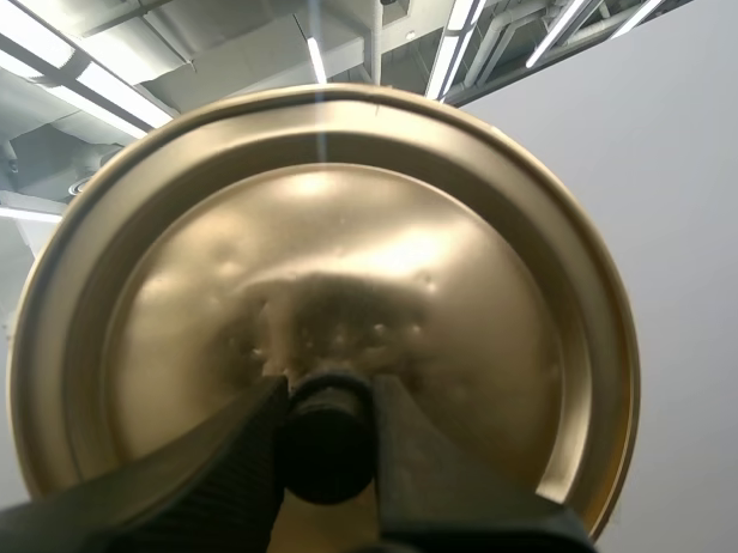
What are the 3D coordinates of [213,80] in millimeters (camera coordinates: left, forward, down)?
(1073, 3230, -1357)

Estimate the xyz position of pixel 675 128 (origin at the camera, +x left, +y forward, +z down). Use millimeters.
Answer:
(-364, 543, -176)

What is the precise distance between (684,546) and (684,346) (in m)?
0.204

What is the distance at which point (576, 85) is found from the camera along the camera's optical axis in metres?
0.579

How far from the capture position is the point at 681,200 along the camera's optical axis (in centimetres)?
53.1

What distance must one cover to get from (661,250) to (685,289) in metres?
0.050

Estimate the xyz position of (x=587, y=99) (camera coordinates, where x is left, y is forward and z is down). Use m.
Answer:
(-0.273, 0.573, -0.221)

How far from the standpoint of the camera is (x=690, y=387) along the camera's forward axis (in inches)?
19.80

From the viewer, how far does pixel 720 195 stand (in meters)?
0.520

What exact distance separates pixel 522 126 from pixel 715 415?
0.396m

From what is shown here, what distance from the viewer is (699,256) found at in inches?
20.43

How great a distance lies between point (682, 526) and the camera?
0.469m

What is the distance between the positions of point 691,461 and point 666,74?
1.473ft

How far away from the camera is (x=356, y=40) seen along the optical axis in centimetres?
316.3

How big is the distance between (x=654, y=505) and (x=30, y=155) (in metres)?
3.989

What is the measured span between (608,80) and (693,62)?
9.6 cm

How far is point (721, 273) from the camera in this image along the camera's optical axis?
1.674 ft

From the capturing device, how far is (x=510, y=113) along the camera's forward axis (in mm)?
592
